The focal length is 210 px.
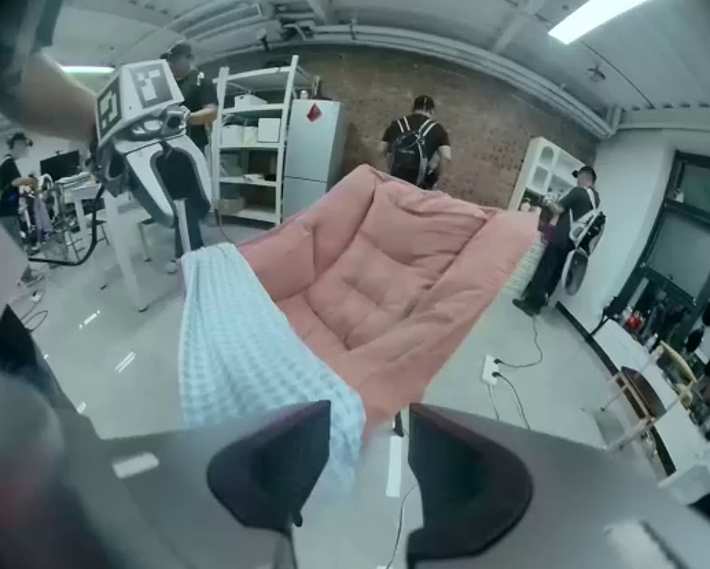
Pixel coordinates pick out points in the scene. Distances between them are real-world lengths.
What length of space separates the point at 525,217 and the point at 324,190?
2.088 metres

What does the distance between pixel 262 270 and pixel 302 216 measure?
22.4 cm

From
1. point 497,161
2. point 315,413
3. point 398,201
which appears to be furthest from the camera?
point 497,161

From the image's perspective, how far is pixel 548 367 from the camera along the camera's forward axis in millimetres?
1102

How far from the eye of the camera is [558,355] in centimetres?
123.1

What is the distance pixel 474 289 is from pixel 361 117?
2773 mm

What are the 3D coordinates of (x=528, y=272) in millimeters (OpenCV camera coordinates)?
(1990, -172, 1940)

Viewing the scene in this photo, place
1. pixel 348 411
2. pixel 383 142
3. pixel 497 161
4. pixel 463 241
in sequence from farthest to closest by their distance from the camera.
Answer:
1. pixel 497 161
2. pixel 383 142
3. pixel 463 241
4. pixel 348 411

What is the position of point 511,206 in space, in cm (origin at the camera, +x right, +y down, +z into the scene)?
(194.3, -102.3, 213.6)

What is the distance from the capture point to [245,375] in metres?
0.269

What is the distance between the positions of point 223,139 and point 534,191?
12.240 feet

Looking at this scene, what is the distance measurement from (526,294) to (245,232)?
335.2 centimetres

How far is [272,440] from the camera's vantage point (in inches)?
2.56

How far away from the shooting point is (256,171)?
2527 mm

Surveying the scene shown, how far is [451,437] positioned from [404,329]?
270 mm

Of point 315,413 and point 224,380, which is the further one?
point 224,380

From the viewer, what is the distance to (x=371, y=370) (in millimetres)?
267

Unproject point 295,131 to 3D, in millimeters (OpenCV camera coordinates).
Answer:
(-629, -1586, 1886)

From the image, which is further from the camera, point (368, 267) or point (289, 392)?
point (368, 267)

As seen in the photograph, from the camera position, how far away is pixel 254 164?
2490mm

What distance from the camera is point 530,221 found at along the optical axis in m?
0.352

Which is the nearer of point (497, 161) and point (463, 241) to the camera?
point (463, 241)

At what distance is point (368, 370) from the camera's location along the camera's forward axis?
0.268m
